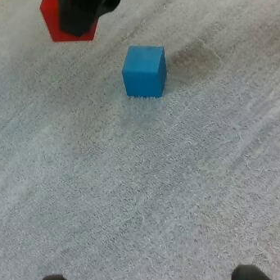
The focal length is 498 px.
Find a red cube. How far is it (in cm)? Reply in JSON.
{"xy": [53, 18], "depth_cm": 38.8}
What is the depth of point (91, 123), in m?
0.54
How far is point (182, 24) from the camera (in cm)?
60.2
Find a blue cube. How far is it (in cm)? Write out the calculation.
Pixel: (145, 71)
Opposite edges: (144, 46), (144, 97)
Size in the image = 97 - 46 = 51 px
Actual size ≈ 5.4 cm
Distance from the camera = focal length * actual size / size in the image = 498 * 5.4 / 51 = 52.7 cm
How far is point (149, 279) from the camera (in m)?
0.42
